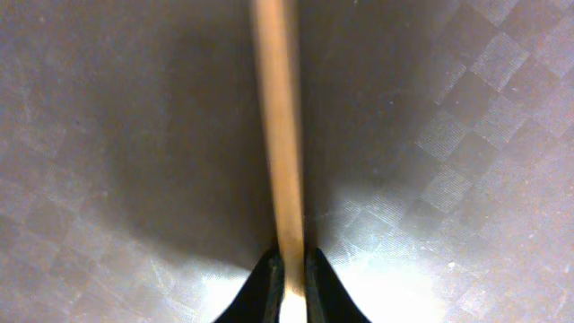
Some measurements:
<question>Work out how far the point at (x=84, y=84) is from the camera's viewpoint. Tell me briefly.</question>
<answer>About 80 millimeters.</answer>
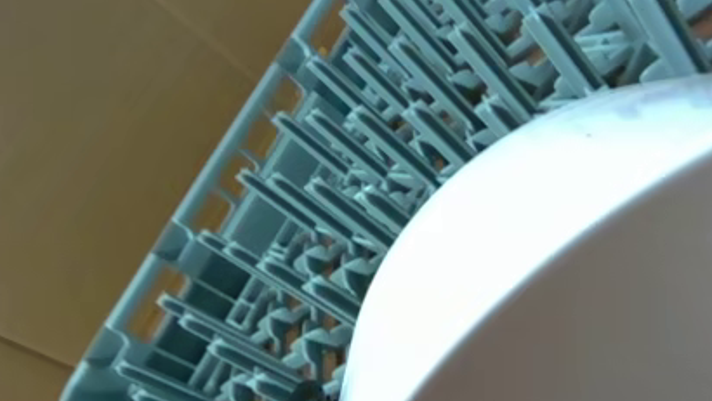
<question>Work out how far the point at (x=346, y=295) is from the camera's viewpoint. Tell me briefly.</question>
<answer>About 366 millimeters.</answer>
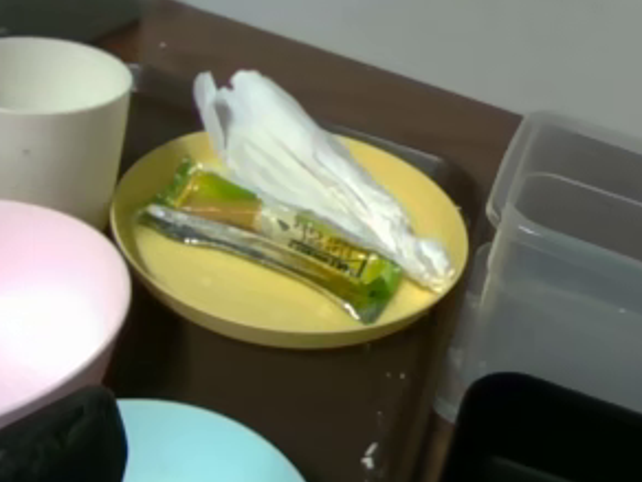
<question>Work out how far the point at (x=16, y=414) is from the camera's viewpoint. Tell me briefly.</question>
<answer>About 249 millimeters.</answer>
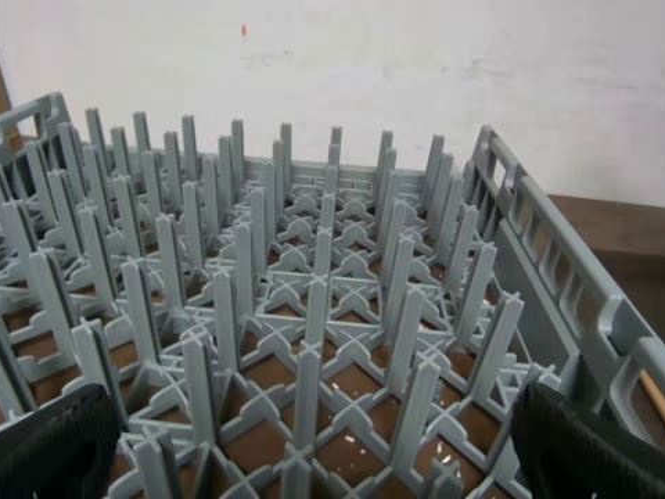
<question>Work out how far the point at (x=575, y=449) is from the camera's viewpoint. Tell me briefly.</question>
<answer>About 76 millimeters.</answer>
